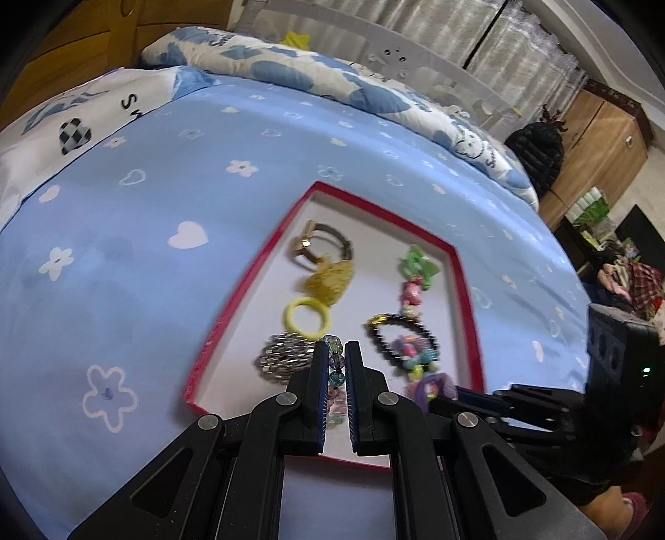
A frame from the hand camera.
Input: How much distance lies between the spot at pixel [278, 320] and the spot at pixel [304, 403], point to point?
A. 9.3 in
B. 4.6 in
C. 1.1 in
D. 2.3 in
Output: B
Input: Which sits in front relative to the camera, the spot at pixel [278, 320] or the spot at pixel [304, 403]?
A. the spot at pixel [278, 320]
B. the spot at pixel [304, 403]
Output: B
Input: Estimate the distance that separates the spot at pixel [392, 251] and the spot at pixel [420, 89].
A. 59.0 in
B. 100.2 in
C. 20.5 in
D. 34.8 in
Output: A
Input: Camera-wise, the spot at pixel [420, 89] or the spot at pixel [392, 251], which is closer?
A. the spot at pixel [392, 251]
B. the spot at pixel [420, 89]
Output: A
